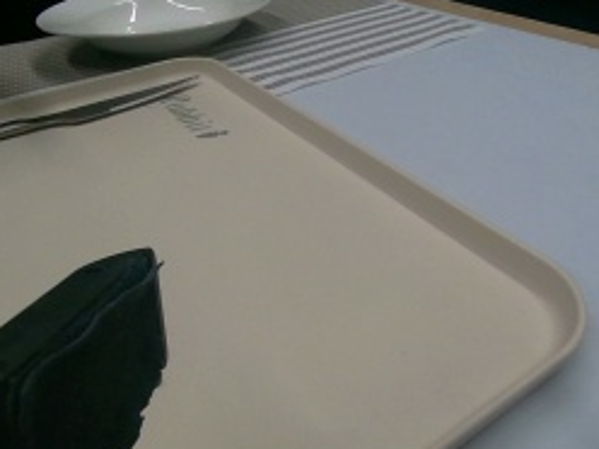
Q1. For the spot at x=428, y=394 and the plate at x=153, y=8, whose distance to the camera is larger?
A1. plate at x=153, y=8

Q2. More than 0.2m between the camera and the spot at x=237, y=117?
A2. yes

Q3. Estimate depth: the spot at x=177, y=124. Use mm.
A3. 354

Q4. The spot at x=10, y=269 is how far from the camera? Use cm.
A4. 24.7

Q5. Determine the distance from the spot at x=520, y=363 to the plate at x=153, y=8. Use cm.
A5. 52.2

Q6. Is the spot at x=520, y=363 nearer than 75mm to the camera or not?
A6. no

